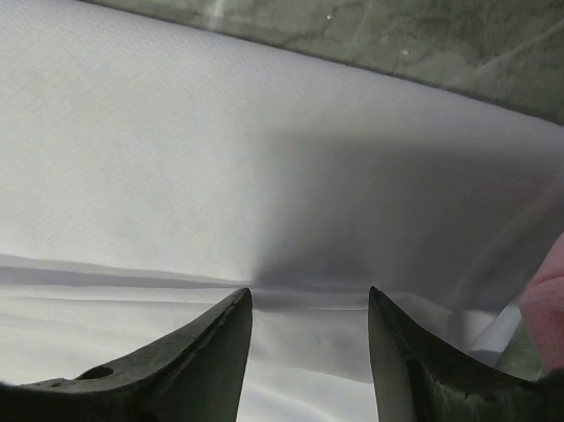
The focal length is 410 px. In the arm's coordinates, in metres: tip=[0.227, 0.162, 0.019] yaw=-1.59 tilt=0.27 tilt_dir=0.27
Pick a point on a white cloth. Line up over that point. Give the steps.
White cloth: pixel (169, 167)
Where the gripper would land: (310, 285)
Error right in the image ≈ -0.044 m
Error up in the image ≈ 0.048 m
Image right, in the arm's axes = (cos(yaw), sin(yaw)) = (cos(-1.59), sin(-1.59)) = (-0.019, -1.000)
Image up, in the arm's axes = (-sin(yaw), cos(yaw)) = (1.000, -0.019)
Move = error right · image right + error up · image up = -0.044 · (-0.019, -1.000) + 0.048 · (1.000, -0.019) = (0.049, 0.043) m
Target = tip + move = (0.227, 0.162) + (0.049, 0.043) = (0.276, 0.205) m
Length of the move = √(0.049² + 0.043²) = 0.065 m
Lined up already (within 0.02 m)? 0.065 ≥ 0.02, so no
